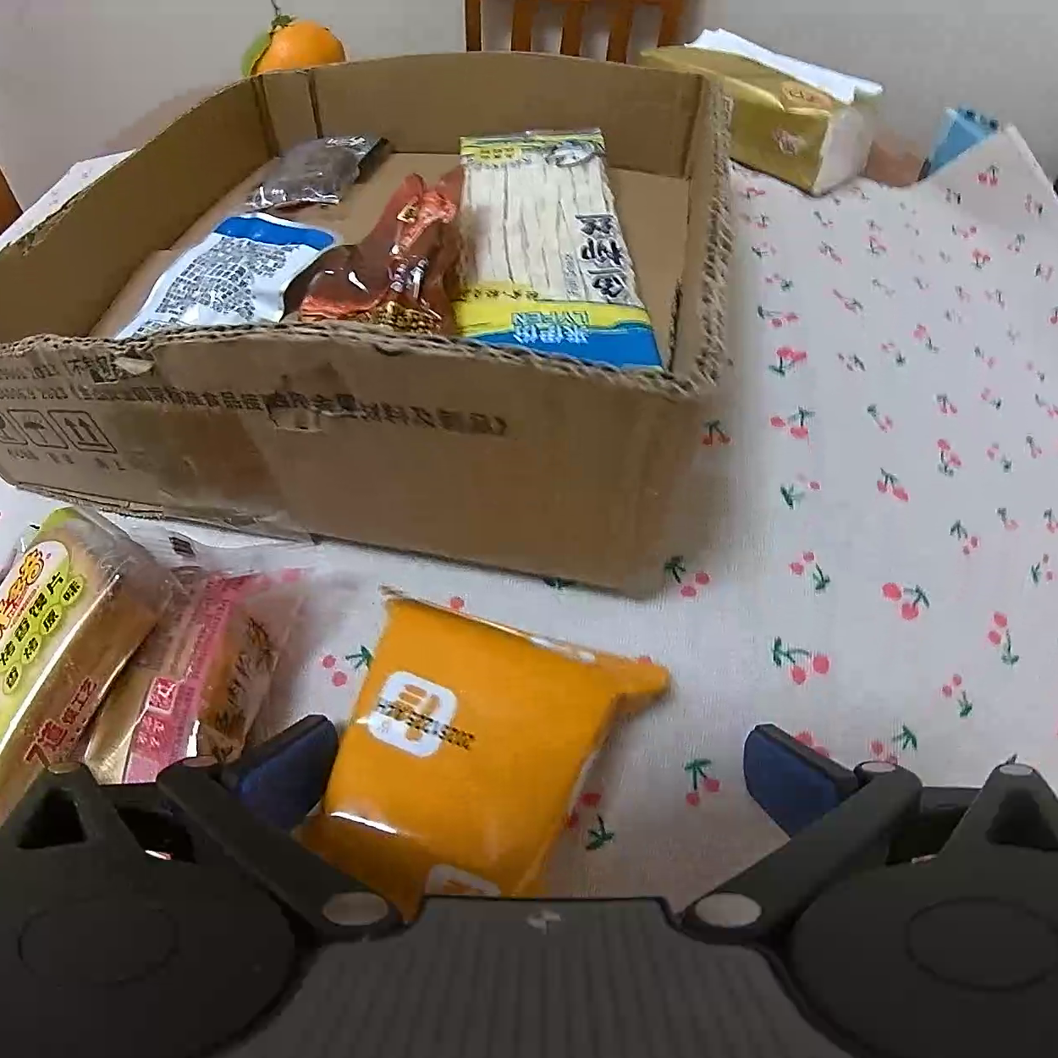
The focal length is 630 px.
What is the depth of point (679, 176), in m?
0.269
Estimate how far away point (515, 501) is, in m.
0.136
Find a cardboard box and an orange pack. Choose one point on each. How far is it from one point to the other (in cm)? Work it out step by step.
Cardboard box: pixel (454, 449), depth ≈ 12.3 cm
Orange pack: pixel (478, 727), depth ≈ 12.5 cm
Difference across the image ≈ 5.6 cm
Depth difference = 12.5 - 12.3 = 0.2 cm
Distance = sqrt(difference across the image^2 + depth difference^2) = sqrt(5.6^2 + 0.2^2) = 5.6 cm
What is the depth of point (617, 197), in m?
0.255
